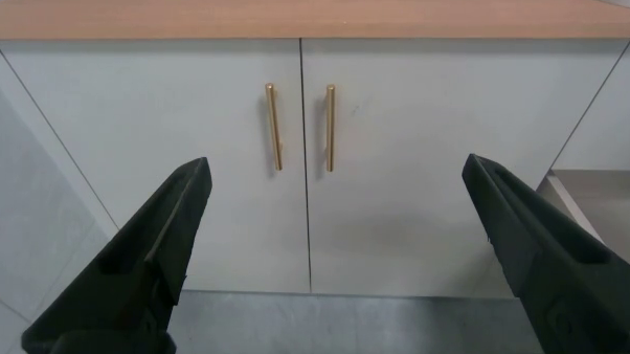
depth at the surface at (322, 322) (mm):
902
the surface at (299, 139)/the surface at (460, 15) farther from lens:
surface at (299, 139)
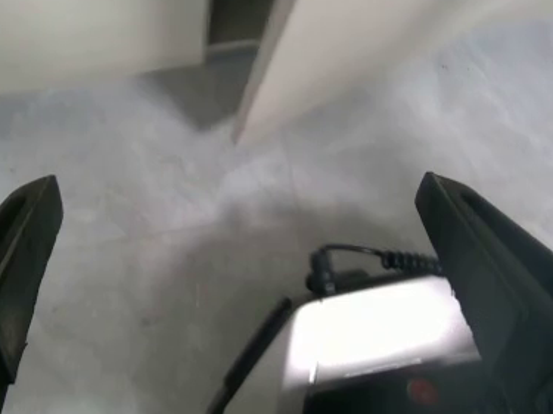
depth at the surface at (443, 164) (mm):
851
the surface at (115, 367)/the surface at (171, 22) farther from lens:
surface at (115, 367)
